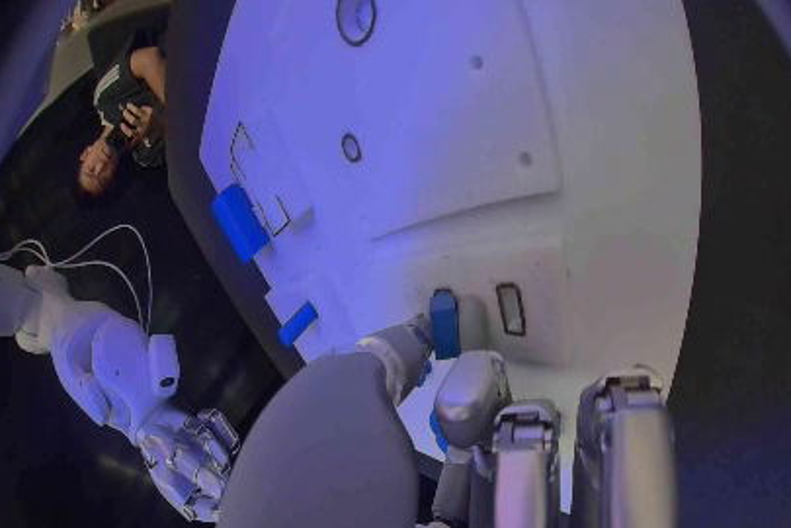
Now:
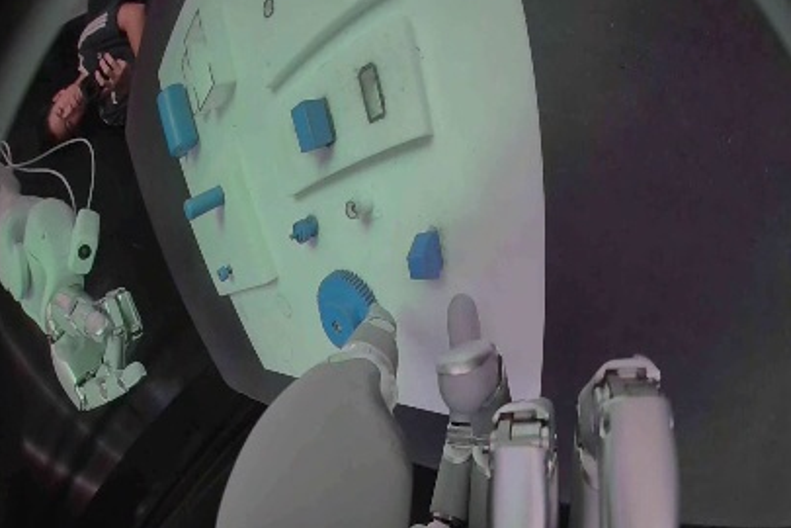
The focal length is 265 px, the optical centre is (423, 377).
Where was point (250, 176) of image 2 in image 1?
[346, 298]
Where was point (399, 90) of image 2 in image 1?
[542, 313]
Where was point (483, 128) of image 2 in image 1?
[619, 359]
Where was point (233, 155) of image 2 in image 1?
[320, 275]
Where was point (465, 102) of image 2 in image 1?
[608, 335]
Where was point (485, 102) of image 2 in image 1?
[627, 340]
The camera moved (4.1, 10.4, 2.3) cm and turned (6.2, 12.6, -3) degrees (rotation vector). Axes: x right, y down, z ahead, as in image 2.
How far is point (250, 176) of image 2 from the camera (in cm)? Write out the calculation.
Match in image 1: (346, 298)
Lens distortion: too large to triangulate
Estimated depth: about 17.5 cm
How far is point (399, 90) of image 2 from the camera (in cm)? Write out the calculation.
Match in image 1: (542, 313)
Lens distortion: too large to triangulate
Estimated depth: about 10.0 cm
